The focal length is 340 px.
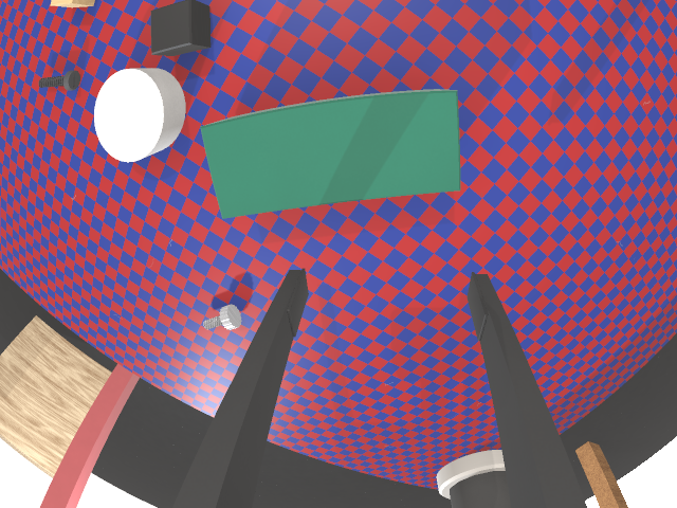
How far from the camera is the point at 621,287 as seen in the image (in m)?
0.177

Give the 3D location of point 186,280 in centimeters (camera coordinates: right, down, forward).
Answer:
(-9.3, 1.6, 19.4)

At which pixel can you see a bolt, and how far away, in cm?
(226, 319), 18.7 cm

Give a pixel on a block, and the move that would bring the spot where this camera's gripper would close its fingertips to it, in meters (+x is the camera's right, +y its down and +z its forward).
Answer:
(180, 28), offset (-0.090, -0.105, -0.030)

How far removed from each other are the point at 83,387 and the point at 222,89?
1.971 m

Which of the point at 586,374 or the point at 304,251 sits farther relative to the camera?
the point at 586,374

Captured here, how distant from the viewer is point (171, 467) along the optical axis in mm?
2089

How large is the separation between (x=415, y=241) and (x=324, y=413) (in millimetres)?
158

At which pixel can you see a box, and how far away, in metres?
(335, 151), 0.117 metres

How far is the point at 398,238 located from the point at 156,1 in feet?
0.585

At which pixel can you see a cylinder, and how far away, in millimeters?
(139, 112), 128 millimeters

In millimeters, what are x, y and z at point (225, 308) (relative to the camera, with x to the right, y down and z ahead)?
(-66, 31, 191)

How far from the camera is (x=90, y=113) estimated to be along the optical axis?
0.485 feet

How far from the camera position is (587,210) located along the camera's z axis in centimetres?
15.5

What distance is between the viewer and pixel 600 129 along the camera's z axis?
5.23 inches

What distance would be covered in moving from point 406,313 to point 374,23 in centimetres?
15.5

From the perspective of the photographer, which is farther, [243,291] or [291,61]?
[243,291]

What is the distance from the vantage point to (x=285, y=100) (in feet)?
0.471

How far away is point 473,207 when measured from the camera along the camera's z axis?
16.1 cm

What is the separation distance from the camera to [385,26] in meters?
0.125
